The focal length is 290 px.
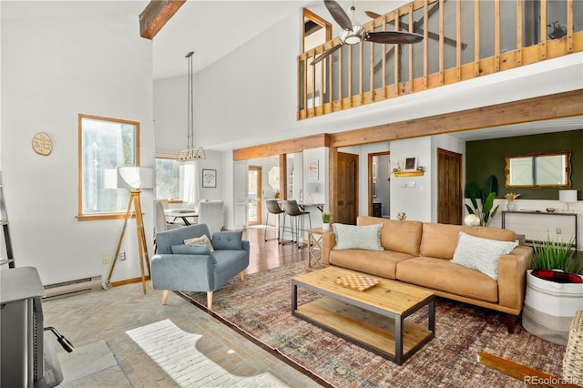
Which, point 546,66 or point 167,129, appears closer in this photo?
point 546,66

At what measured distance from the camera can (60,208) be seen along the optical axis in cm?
348

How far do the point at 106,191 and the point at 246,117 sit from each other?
11.6ft

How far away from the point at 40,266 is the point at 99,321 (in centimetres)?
123

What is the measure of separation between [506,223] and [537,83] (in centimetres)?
464

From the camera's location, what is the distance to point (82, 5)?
3309mm

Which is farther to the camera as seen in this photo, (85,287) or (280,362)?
(85,287)

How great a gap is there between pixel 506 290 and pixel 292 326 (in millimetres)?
1895

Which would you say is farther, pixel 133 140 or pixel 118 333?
pixel 133 140

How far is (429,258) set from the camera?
341 centimetres

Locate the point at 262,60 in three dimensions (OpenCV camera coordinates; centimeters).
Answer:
(-61, -282, 622)

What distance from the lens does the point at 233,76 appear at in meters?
7.06

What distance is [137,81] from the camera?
4035 millimetres

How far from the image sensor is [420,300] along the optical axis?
231 centimetres

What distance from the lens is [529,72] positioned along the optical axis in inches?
114

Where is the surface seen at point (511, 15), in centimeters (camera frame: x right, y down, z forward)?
(328, -265, 439)

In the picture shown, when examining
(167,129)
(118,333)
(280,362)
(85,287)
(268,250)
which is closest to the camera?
(280,362)

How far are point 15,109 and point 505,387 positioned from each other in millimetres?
5010

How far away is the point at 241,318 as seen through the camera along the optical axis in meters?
2.85

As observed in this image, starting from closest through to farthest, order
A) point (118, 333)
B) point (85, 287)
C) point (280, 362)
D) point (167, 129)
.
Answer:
point (280, 362) → point (118, 333) → point (85, 287) → point (167, 129)

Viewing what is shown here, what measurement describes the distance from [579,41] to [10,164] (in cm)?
574

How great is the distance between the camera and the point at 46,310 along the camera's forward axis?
3.08 meters

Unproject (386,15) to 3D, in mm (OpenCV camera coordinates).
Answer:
(1301, -2434, 4031)
